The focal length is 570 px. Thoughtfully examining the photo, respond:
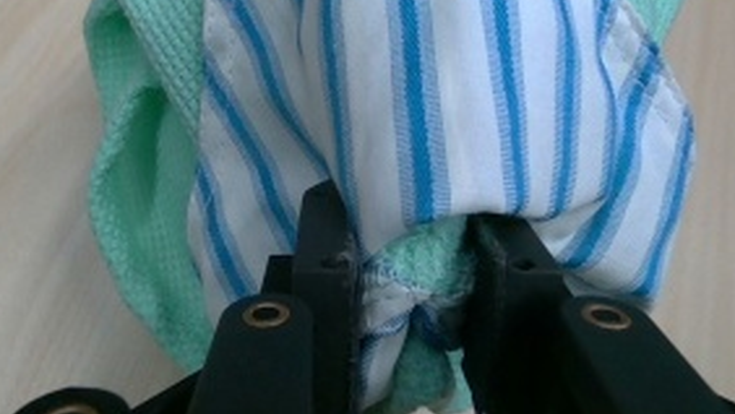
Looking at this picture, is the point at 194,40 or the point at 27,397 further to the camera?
the point at 27,397

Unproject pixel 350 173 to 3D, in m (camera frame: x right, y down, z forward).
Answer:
(-0.003, -0.005, 0.086)

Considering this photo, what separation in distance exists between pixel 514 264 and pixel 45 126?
166 millimetres

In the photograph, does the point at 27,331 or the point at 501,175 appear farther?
the point at 27,331

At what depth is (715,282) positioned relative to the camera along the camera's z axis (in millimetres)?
210

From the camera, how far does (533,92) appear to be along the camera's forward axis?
0.086 metres

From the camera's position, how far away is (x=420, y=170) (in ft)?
0.271

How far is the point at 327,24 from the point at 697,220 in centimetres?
19.0

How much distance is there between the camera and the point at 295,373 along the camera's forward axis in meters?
0.061

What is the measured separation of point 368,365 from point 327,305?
1.6cm

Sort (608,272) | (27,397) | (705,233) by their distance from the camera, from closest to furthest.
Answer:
1. (608,272)
2. (27,397)
3. (705,233)

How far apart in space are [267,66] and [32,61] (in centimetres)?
13.4

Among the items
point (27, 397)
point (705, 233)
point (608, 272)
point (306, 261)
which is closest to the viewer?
point (306, 261)

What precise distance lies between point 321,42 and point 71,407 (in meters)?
0.059

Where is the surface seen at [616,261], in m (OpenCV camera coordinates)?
(0.043, 0.009, 0.098)

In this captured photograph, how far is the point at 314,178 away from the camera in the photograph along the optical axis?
103 millimetres

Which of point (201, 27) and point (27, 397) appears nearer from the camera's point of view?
point (201, 27)

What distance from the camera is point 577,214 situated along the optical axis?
0.313 ft

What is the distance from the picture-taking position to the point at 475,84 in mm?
83

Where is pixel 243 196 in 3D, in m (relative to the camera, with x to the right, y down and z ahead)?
(-0.023, -0.002, 0.105)

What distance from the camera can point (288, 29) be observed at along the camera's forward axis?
97 millimetres

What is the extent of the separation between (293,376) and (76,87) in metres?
0.167

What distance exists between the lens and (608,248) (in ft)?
0.320
